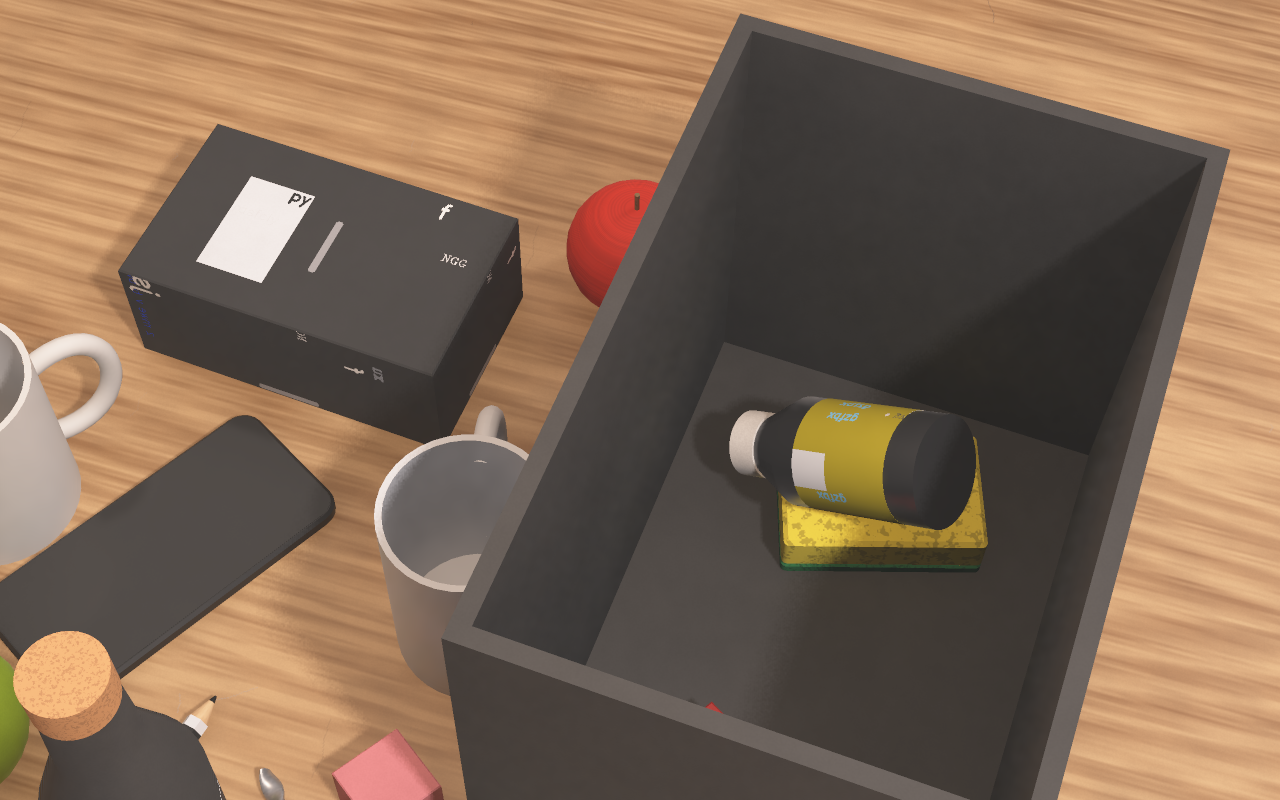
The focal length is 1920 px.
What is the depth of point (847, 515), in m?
0.868
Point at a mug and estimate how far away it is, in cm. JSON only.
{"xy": [42, 441], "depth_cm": 84.4}
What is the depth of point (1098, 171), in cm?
76.4
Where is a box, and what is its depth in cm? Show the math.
Location: (326, 284)
Opposite edges: (151, 221), (499, 341)
Apparent size = √((499 - 151)² + (341 - 221)²) = 368 px
Real size ≈ 17.5 cm
Depth = focal length × real size / apparent size = 1920 × 17.5 / 368 = 91.3 cm
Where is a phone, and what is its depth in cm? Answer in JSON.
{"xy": [169, 547], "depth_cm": 87.7}
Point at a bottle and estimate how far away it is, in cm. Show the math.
Location: (861, 459)
Opposite edges: (730, 441), (974, 476)
Apparent size = √((974 - 730)² + (476 - 441)²) = 246 px
Real size ≈ 11.2 cm
Depth = focal length × real size / apparent size = 1920 × 11.2 / 246 = 87.4 cm
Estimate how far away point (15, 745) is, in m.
0.794
